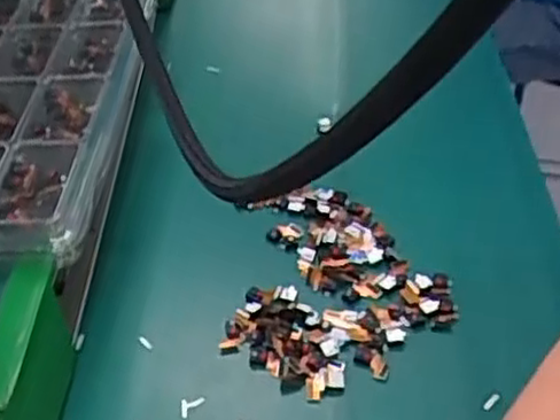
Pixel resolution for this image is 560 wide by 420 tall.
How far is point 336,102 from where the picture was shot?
136.6cm

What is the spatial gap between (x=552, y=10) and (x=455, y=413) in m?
0.726

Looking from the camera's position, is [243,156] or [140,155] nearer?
[140,155]

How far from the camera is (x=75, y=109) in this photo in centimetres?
47.5

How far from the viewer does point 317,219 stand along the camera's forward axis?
0.539 m

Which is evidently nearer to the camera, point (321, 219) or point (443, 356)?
point (443, 356)

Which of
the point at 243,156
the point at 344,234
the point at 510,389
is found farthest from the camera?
the point at 243,156

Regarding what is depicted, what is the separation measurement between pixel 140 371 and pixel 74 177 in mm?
121

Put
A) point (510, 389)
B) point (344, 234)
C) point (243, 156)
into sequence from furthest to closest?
point (243, 156)
point (344, 234)
point (510, 389)

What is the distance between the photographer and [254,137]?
1.490m

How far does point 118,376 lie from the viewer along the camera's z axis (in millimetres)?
453

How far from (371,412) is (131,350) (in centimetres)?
14.2

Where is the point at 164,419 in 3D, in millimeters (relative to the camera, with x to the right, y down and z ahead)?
(-64, 116, 434)

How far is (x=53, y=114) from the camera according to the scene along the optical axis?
47.8 centimetres

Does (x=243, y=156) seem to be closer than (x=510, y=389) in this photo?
No

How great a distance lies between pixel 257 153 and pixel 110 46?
0.993 metres

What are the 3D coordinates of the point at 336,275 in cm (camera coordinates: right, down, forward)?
(3.4, 4.1, 50.0)

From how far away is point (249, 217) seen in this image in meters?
0.560

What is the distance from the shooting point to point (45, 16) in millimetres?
571

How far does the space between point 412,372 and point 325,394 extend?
50 millimetres

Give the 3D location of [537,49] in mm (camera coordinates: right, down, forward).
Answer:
(319, -201, 1048)

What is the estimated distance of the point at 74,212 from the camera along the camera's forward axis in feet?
1.353

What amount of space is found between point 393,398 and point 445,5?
80.5 centimetres
